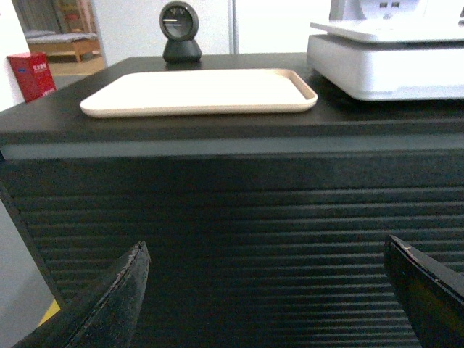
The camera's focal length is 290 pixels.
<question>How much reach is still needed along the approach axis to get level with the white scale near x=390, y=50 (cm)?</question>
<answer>26.2 centimetres</answer>
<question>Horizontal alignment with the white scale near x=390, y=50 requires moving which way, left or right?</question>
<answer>right</answer>
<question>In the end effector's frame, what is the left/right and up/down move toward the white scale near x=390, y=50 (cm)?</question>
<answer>15.6 centimetres right; 3.2 centimetres up</answer>
